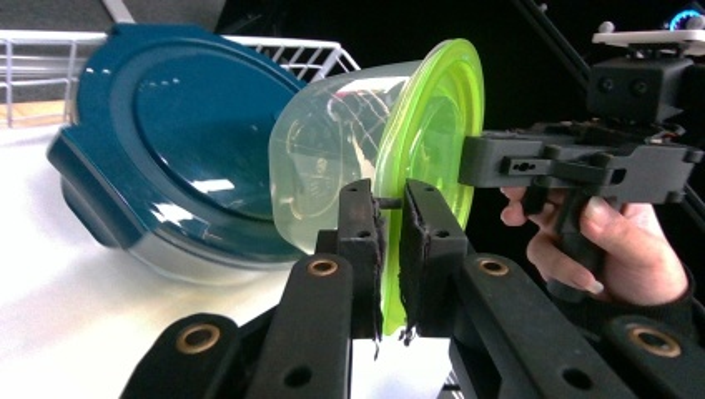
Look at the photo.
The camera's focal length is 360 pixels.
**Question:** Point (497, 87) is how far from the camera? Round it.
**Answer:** 1.08 meters from the camera.

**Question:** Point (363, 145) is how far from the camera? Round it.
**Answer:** 0.13 meters from the camera.

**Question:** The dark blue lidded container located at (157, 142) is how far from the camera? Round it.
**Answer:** 0.16 meters from the camera.

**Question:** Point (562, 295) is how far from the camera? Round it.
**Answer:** 0.25 meters from the camera.

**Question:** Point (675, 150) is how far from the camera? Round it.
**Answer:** 0.18 meters from the camera.

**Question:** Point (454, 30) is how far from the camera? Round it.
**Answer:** 1.10 meters from the camera.

